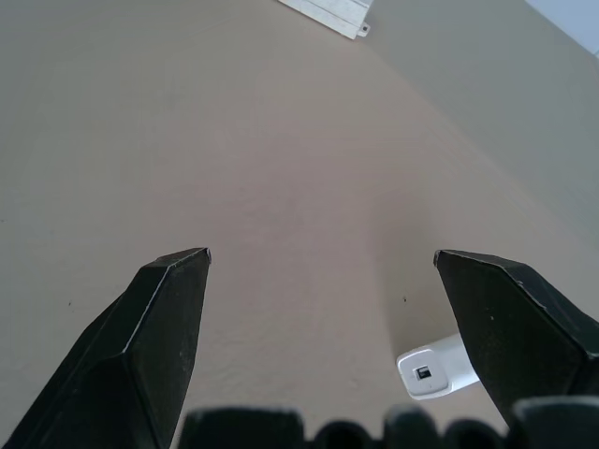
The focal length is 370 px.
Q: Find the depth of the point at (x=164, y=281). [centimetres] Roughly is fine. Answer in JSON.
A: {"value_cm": 7}
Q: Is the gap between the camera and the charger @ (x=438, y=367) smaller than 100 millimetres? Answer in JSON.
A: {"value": false}
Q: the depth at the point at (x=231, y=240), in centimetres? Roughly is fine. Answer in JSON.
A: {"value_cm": 22}
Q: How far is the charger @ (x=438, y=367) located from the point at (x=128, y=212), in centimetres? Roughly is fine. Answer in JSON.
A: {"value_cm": 19}
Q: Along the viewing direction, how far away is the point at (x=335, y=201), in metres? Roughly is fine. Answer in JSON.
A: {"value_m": 0.27}
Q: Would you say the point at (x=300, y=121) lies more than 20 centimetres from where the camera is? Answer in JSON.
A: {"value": true}
